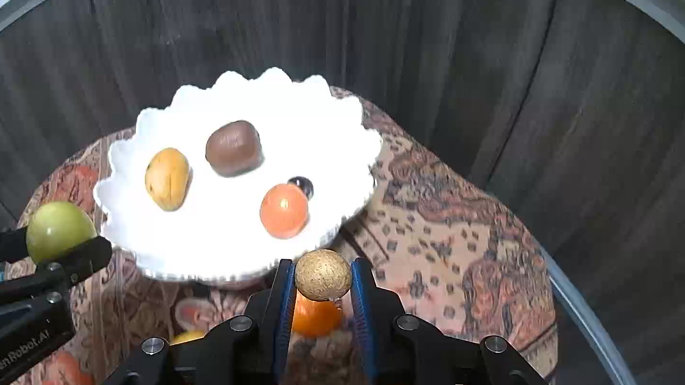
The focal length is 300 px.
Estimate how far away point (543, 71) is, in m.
0.227
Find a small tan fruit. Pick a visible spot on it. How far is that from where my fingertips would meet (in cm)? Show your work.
Where the fingertips would meet: pixel (324, 270), depth ≈ 12.9 cm
Small tan fruit: pixel (322, 273), depth ≈ 11.0 cm
Forward = object depth − fingertip depth = 11.0 − 12.9 = -1.9 cm
Right of the fingertips ≈ -0.1 cm
Down from the fingertips ≈ -0.4 cm
Distance = √(forward² + right² + down²) = √((-1.9)² + (-0.1)² + (-0.4)²) = 1.9 cm
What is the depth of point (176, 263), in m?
0.222
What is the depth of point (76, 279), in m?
0.102
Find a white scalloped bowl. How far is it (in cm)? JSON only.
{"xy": [215, 241], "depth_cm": 26.6}
